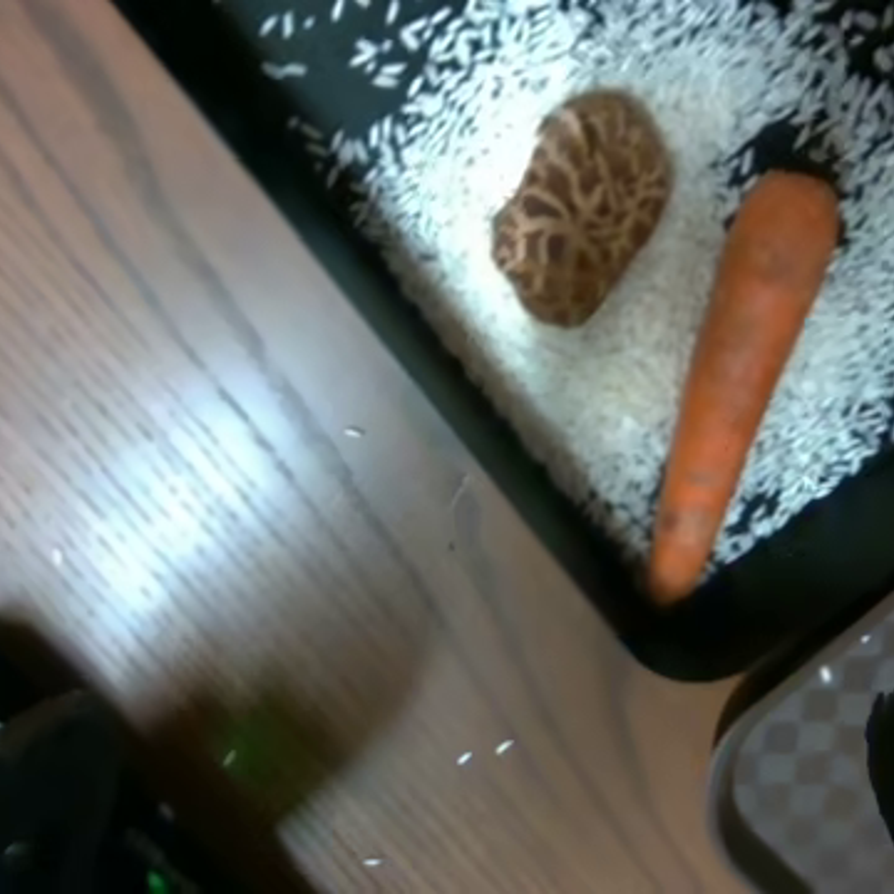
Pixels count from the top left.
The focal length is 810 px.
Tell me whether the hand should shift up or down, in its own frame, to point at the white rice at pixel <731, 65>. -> Up
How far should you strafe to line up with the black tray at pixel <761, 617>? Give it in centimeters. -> Right: 8.7 cm
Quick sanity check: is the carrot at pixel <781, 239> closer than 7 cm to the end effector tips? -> No
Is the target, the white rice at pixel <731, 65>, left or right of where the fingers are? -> Right
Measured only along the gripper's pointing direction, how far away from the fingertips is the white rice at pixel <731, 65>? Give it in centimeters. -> 19.0 cm
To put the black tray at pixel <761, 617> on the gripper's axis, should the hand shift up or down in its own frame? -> Down
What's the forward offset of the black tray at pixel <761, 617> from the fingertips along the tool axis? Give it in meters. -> 0.140 m
